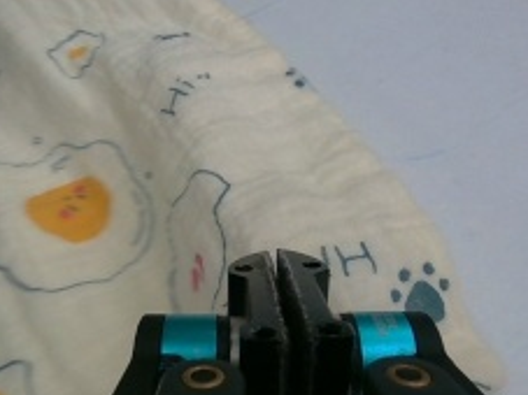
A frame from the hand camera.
<question>Does the orange blob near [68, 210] have a width above 0.041m? (Y/N)</question>
<answer>N.</answer>
<question>where is the cloth near [31, 205] relative to the orange blob near [68, 210] in camera left/right, up/down, forward/back terms? I need it in m. Use signs: + is right and down and forward.</question>
<answer>-0.016, -0.002, 0.003</answer>
